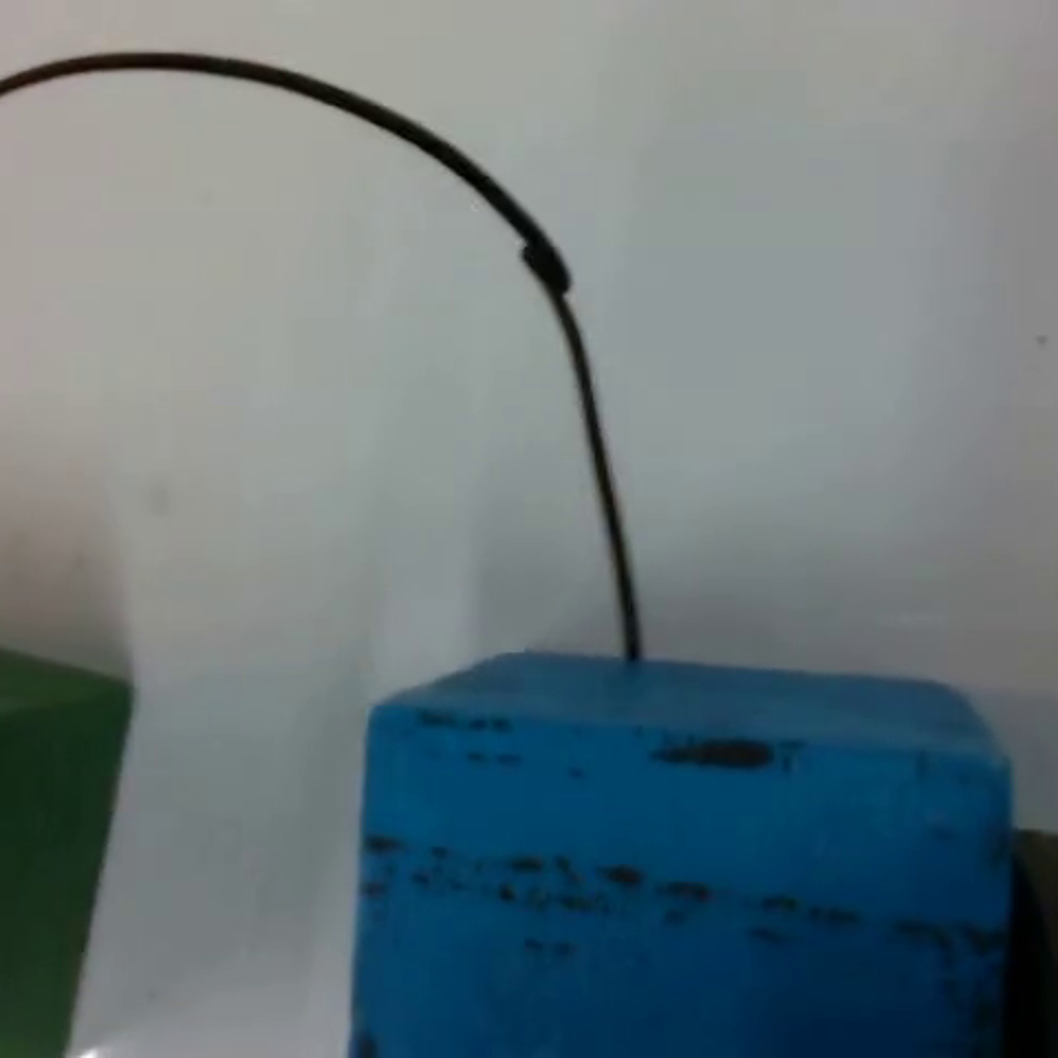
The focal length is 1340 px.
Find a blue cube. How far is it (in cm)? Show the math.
Pixel: (655, 858)
Edges: (362, 855), (1010, 855)
Size in the image = 1010 - 362 = 648 px
True size: about 5.0 cm
Distance from the camera = focal length * true size / size in the image = 1340 * 5.0 / 648 = 10.3 cm
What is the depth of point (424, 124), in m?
0.164
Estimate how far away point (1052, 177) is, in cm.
14.8
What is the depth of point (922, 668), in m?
0.150
